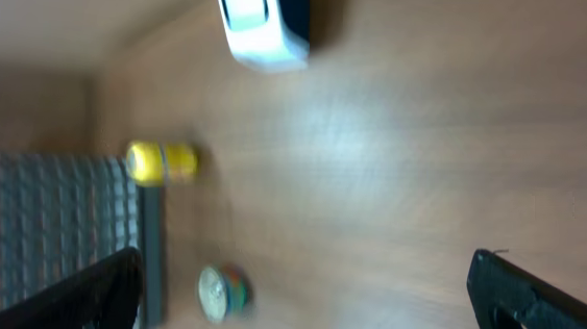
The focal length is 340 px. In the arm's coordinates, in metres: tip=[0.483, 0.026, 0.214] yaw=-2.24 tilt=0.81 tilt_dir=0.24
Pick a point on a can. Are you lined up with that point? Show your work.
Can: pixel (222, 292)
Where the gripper would land if lowered vertically: (486, 192)
Offset right in the picture ≈ -0.313 m
Offset up in the picture ≈ -0.156 m
Picture right, in the arm's axes = (cos(yaw), sin(yaw)) = (cos(-2.24), sin(-2.24)) = (-0.620, -0.784)
Picture up, in the arm's axes = (-sin(yaw), cos(yaw)) = (0.784, -0.620)
Move = offset right × picture right + offset up × picture up = -0.313 × (-0.620, -0.784) + (-0.156) × (0.784, -0.620) = (0.072, 0.342) m
New position = tip + move = (0.483, 0.026) + (0.072, 0.342) = (0.555, 0.368) m
Length of the move = √(0.072² + 0.342²) = 0.349 m
Lined up (within 0.02 m)? 0.349 ≥ 0.02, so no
